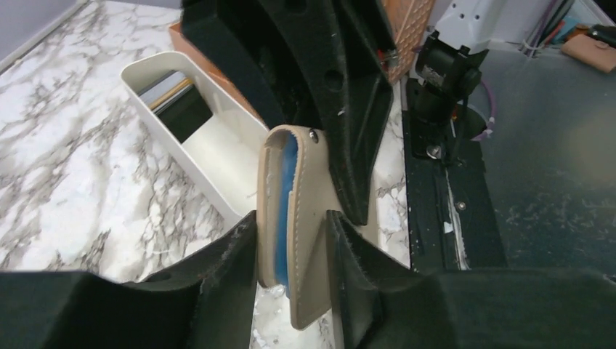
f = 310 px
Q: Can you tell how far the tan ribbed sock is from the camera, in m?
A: not in view
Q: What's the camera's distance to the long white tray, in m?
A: 0.468 meters
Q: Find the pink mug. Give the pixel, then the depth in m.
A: not in this picture
